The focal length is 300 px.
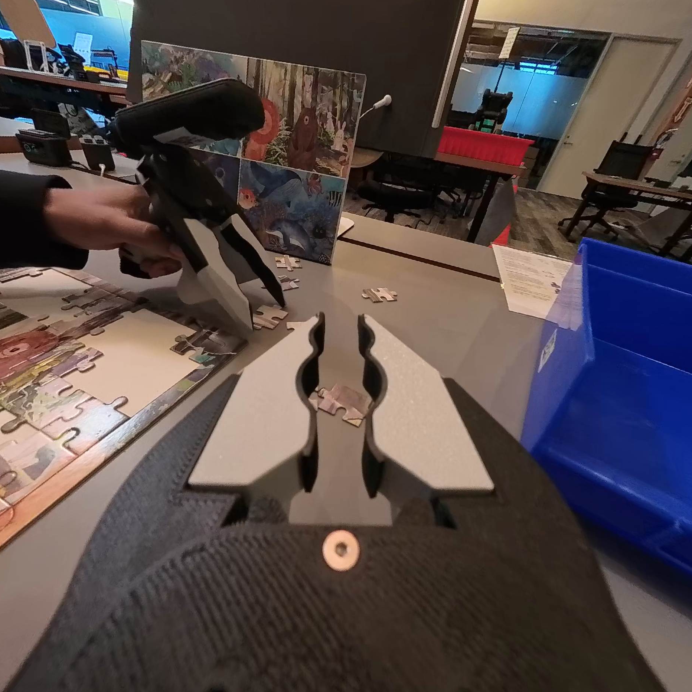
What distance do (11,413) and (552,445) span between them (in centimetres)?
32.5

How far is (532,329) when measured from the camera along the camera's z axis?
1.209ft

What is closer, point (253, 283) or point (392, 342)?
point (392, 342)

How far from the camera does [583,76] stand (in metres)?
4.755

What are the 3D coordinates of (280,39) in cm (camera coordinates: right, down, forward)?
(-8.5, -39.3, 38.2)

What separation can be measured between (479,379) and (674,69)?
7.162 meters

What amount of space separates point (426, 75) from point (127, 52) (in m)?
6.289

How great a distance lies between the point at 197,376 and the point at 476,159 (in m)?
1.641

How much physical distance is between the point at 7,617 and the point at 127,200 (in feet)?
0.903

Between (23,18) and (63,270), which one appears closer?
(63,270)

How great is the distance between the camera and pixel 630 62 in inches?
174.80

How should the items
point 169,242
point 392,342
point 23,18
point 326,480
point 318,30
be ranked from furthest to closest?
point 23,18
point 318,30
point 169,242
point 326,480
point 392,342

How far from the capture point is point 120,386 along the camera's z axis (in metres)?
0.215

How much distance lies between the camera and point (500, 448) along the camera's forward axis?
72 millimetres

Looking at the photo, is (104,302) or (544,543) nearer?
(544,543)

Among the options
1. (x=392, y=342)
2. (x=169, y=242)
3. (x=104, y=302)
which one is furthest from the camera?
(x=104, y=302)

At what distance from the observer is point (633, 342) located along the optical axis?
0.345m

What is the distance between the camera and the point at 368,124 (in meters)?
0.391

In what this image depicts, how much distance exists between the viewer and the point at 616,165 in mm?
3624

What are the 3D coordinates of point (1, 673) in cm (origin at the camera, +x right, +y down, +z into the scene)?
(-12.7, 12.1, 10.9)

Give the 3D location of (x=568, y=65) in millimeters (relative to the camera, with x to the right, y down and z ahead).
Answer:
(3514, -4431, 4748)

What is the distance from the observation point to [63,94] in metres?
2.021

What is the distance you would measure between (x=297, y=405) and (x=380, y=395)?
0.026 m
